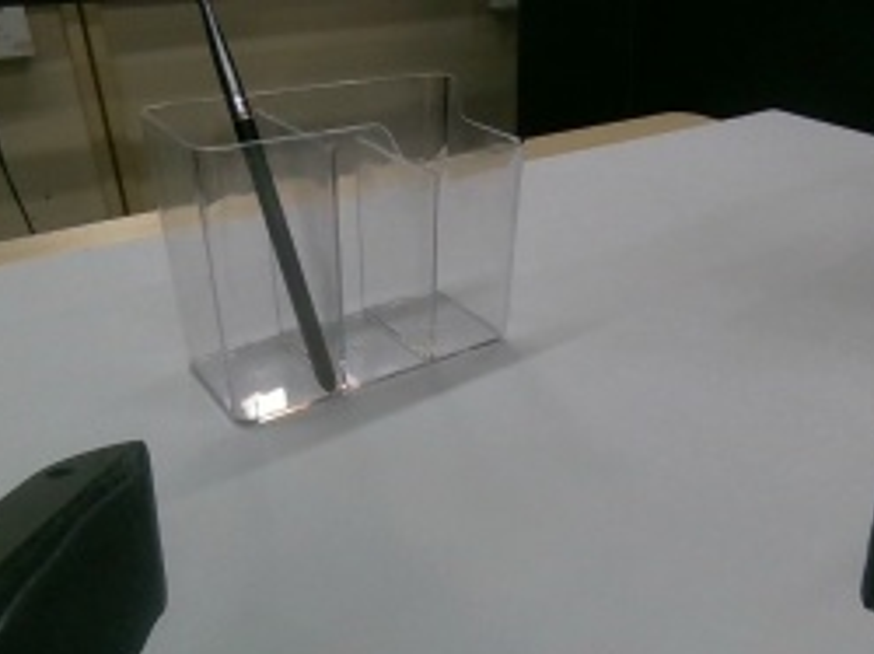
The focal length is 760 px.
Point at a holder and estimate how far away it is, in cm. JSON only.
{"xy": [396, 176], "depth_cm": 25.9}
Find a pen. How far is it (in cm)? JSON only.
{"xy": [242, 120], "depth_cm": 26.6}
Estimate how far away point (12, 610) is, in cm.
6.2
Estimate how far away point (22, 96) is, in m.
1.25
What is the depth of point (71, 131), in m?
1.32
